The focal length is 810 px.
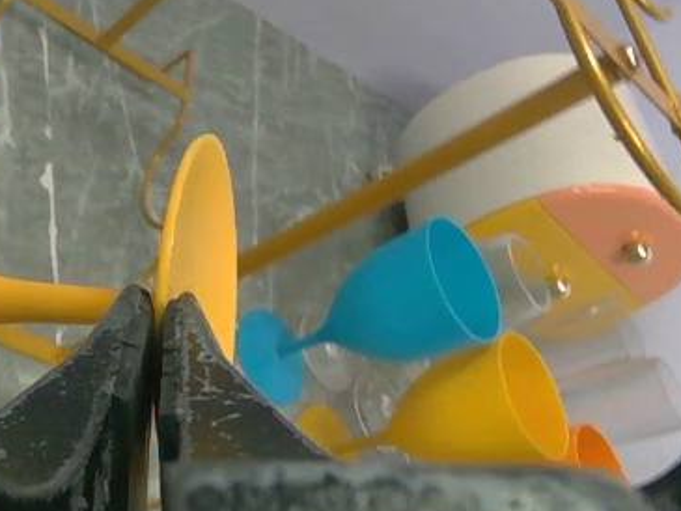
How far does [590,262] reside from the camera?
2.476ft

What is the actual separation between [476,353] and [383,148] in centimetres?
43.7

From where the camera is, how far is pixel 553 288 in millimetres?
776

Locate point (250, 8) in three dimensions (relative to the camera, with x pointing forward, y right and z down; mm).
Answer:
(804, -92, -252)

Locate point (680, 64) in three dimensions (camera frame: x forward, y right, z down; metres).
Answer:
(0.953, 0.368, -0.213)

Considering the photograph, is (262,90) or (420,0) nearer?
(262,90)

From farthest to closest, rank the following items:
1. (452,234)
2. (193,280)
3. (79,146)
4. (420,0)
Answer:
(420,0) > (452,234) > (79,146) > (193,280)

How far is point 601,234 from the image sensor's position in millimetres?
725

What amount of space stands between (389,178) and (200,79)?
1.403 feet

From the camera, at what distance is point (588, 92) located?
0.26 metres

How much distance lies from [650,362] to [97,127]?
0.43 meters

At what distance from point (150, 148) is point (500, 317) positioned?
27.2 cm

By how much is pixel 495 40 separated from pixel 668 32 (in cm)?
19.1

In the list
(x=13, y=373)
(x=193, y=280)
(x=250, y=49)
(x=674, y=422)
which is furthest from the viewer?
(x=250, y=49)

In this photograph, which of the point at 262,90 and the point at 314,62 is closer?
the point at 262,90

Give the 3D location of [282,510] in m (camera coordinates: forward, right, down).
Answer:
(0.034, -0.003, 0.010)

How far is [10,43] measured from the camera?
0.50 m

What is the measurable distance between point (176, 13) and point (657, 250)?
464mm

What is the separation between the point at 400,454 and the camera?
1.840 feet

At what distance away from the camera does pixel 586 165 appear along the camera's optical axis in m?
0.70

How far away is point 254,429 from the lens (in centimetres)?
8.3

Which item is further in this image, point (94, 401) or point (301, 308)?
point (301, 308)

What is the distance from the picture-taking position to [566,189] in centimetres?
68.5
